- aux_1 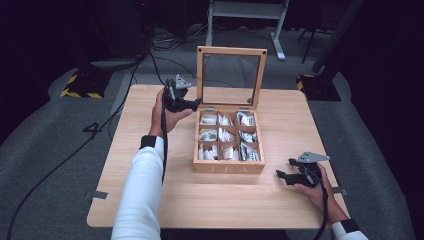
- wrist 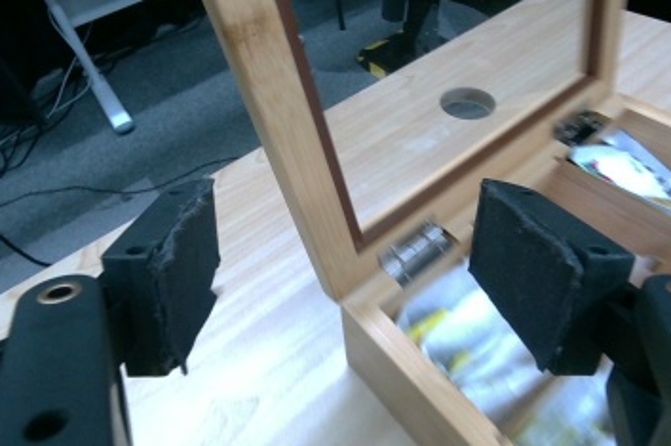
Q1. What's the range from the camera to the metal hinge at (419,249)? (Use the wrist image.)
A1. 201 mm.

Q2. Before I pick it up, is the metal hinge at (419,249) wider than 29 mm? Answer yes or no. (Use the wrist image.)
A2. No.

